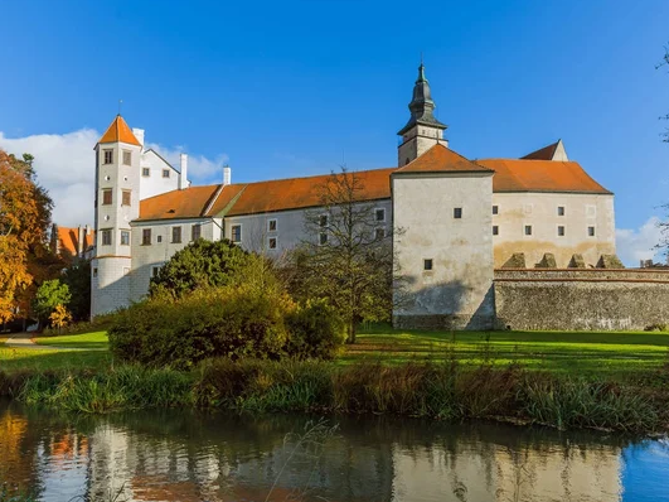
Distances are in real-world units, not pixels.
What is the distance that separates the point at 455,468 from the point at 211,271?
2284cm

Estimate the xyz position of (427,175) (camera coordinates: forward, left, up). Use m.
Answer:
(33.31, -5.09, 4.09)

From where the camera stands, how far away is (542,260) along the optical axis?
146 feet

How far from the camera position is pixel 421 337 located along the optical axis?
24824mm

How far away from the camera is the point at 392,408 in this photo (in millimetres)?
11921

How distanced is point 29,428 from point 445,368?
779 centimetres

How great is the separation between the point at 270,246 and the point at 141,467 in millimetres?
36131

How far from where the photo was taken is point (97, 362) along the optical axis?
57.8 feet

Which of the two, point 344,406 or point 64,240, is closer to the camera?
point 344,406

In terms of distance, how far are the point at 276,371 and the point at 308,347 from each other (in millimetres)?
4164

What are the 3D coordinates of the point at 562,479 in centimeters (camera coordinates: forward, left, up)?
(785, -294, -294)

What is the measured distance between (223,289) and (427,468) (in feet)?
34.1

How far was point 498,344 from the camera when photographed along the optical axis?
2126 cm

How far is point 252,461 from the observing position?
8.70 metres

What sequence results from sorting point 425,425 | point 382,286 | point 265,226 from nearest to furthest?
point 425,425
point 382,286
point 265,226

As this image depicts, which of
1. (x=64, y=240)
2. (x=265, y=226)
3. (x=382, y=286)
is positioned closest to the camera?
(x=382, y=286)

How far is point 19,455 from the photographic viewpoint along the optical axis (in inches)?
352

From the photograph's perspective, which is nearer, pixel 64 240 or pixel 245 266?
pixel 245 266

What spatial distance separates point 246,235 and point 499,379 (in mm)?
34834

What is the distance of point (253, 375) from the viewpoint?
13181 mm

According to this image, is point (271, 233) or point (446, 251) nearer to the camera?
point (446, 251)

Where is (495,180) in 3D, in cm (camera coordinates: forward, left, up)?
(4624, -1222, 530)

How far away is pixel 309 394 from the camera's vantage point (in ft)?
40.9
